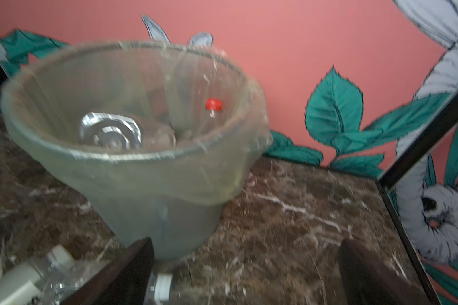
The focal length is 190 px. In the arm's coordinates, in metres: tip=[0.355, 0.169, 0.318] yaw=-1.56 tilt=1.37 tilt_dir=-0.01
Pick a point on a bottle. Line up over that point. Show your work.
Bottle: at (18, 289)
Going straight down, the gripper lands: below the picture
Offset right in the picture ≈ -0.273 m
Offset up in the picture ≈ 0.047 m
Picture right, in the arm's axes = (cos(yaw), sin(yaw)) = (cos(-1.56), sin(-1.56)) = (0.011, -1.000)
Picture up, in the arm's axes = (-sin(yaw), cos(yaw)) = (1.000, 0.011)
Move = offset right × picture right + offset up × picture up = -0.273 × (0.011, -1.000) + 0.047 × (1.000, 0.011) = (0.044, 0.274) m
New position = tip + move = (0.355, 0.169) + (0.044, 0.274) = (0.399, 0.443) m
Distance to move = √(0.044² + 0.274²) = 0.278 m
Lined up to begin with (within 0.02 m)? 0.278 ≥ 0.02, so no
